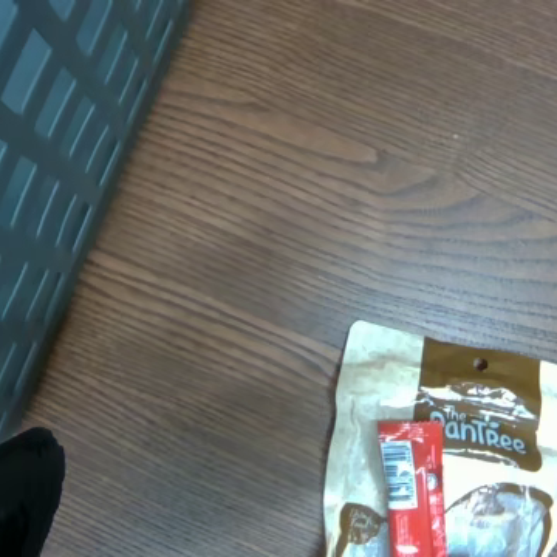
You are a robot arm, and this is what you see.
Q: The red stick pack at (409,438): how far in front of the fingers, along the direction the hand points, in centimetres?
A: Close to 12.7 centimetres.
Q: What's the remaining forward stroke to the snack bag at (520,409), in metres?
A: 0.147 metres ahead.
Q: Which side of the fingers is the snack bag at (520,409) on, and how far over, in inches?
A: From here, 4.4 inches right.
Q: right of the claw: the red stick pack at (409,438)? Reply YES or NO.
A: YES
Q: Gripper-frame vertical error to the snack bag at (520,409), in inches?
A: You'd move 4.5 inches down.
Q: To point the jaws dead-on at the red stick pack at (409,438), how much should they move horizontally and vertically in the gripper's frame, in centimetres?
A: Go 4.6 centimetres right and 11.7 centimetres down.
